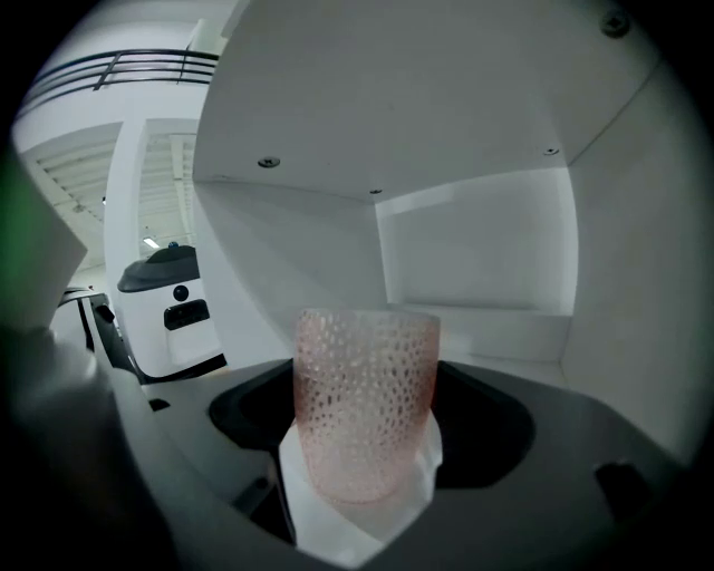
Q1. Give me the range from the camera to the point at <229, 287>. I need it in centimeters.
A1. The point at <229, 287> is at a depth of 10.4 centimeters.

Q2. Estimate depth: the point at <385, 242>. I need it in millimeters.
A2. Relative to the camera, the point at <385, 242> sits at a depth of 251 millimeters.

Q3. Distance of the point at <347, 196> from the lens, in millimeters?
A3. The estimated depth of the point at <347, 196> from the camera is 192 millimeters.

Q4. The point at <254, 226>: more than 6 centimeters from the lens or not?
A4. Yes.

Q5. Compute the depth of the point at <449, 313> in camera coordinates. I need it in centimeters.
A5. The estimated depth of the point at <449, 313> from the camera is 21.5 centimeters.

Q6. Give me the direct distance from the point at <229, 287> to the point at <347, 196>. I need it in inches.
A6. distance from the point at <229, 287> to the point at <347, 196> is roughly 6.3 inches

